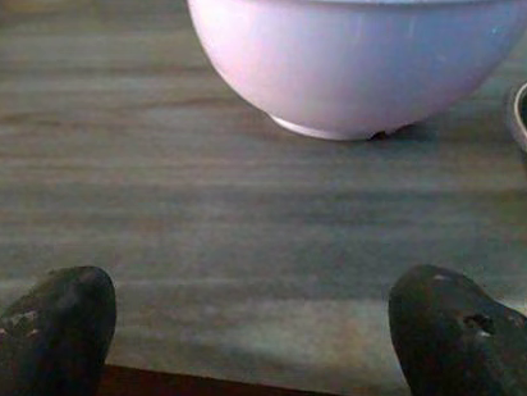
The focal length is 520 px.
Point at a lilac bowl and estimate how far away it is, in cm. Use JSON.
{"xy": [358, 36], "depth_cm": 15.9}
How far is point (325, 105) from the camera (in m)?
0.186
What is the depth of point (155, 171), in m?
0.200
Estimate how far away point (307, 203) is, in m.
0.183
